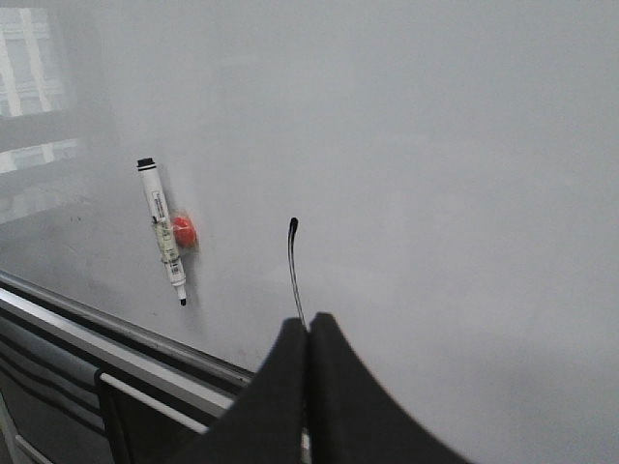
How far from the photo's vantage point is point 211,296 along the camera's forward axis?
1.433 ft

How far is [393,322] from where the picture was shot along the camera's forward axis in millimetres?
324

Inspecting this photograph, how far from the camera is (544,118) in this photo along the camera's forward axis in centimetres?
23.2

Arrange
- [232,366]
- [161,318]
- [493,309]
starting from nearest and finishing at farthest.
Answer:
[493,309] < [232,366] < [161,318]

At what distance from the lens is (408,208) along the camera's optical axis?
0.952ft

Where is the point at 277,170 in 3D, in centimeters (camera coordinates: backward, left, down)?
(-34.2, 2.6, -3.7)

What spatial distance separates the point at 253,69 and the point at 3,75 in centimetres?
37.6

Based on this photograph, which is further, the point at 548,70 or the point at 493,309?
the point at 493,309

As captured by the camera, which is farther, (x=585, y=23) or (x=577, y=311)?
(x=577, y=311)

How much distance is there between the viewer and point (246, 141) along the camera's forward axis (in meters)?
0.35

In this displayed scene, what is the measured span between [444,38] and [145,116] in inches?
10.53

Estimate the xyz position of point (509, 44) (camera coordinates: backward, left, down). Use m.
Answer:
(-0.229, -0.094, -0.085)

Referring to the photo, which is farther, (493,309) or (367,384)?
(493,309)

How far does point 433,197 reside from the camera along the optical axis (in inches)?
10.98

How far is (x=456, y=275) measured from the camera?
28.6 cm

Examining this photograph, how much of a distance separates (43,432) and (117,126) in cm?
66.3

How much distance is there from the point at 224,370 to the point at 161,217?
161 millimetres

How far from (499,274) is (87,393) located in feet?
1.97

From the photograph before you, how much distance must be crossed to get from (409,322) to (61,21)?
0.41 m

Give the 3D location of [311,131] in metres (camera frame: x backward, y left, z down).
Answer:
(-0.314, 0.001, -0.060)

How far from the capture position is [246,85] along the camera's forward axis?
1.093 feet

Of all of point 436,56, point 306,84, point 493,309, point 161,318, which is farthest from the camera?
point 161,318

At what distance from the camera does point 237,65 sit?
1.089 ft
